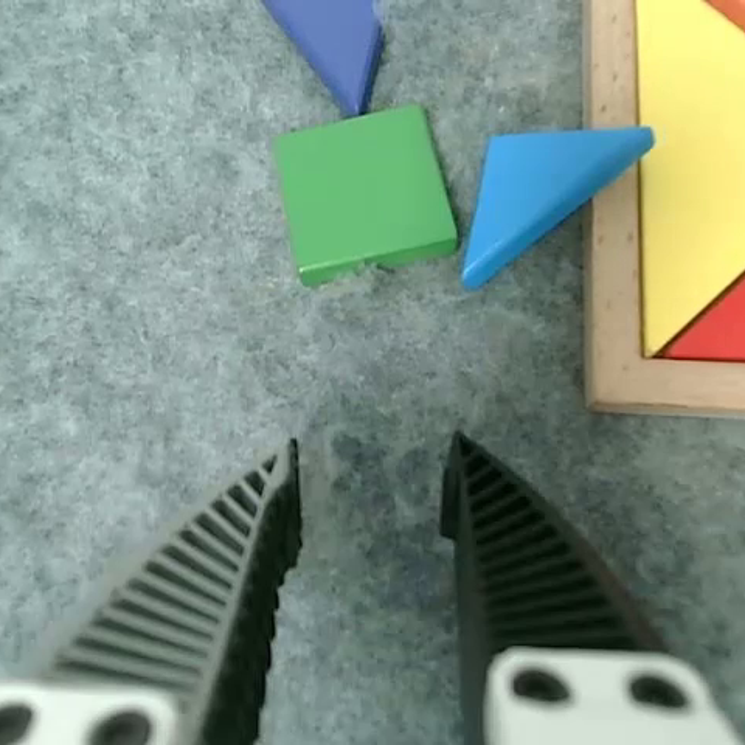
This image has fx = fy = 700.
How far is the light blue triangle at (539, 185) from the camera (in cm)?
15.8
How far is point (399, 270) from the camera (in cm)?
15.9
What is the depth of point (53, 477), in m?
0.157
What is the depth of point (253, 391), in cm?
15.7
